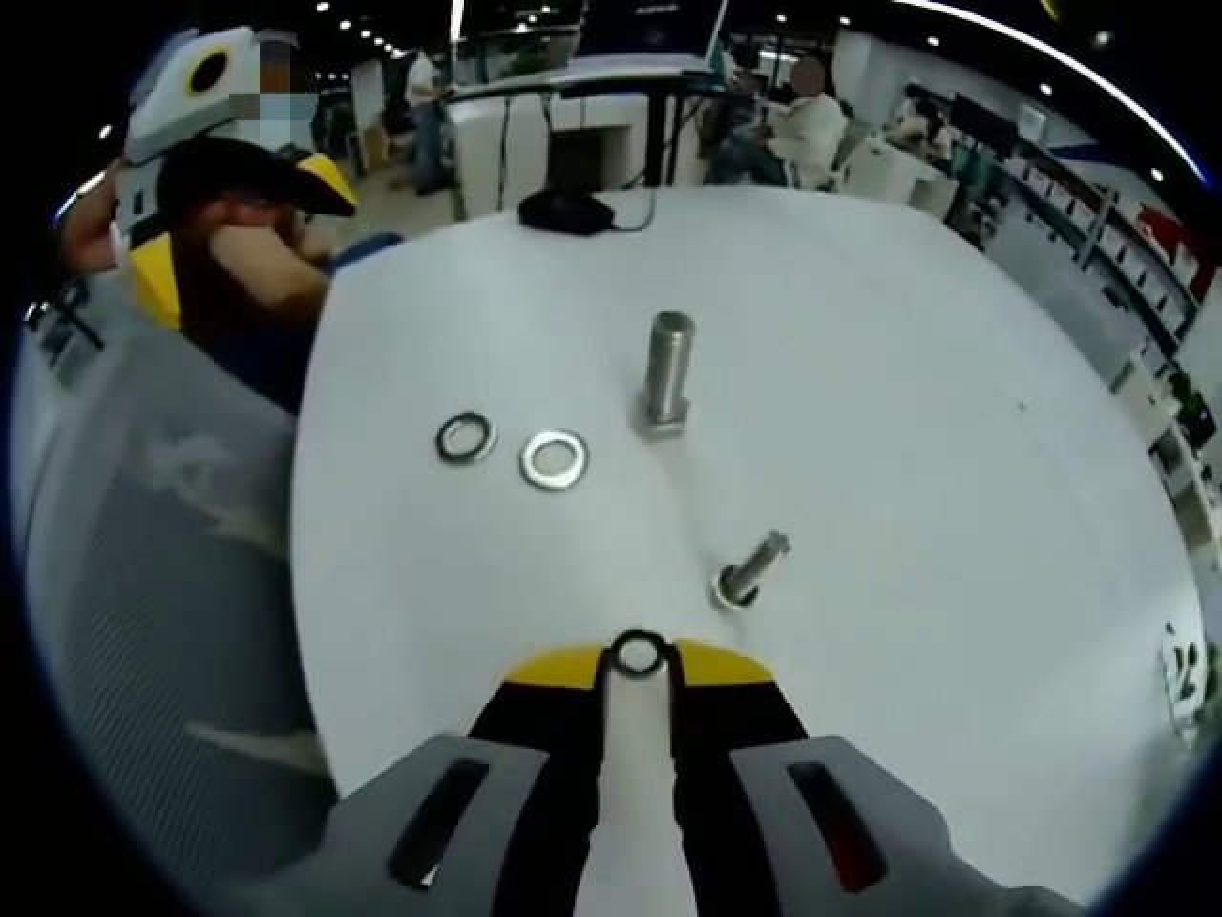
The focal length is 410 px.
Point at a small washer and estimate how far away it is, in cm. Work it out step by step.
Location: (554, 438)
Edges: (522, 460), (587, 460)
Size in pixels = 587 - 522 = 65 px
Physical size ~ 3.4 cm
Distance = focal length * physical size / size in pixels = 410 * 3.4 / 65 = 21.4 cm
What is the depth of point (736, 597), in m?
0.158
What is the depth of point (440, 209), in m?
2.391
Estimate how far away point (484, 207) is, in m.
1.704
